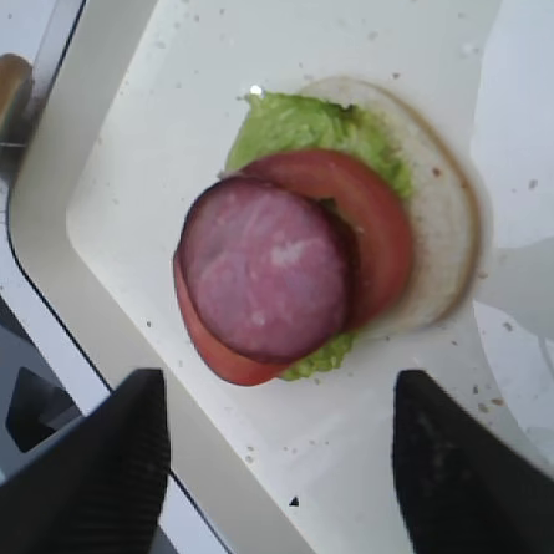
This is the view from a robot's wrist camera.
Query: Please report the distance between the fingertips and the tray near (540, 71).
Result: 117 millimetres.
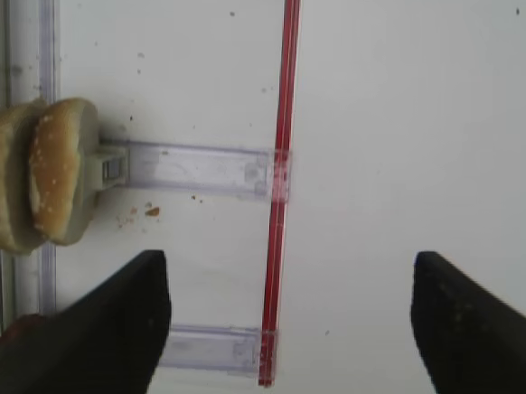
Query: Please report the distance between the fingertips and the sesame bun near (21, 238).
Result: 190 millimetres.
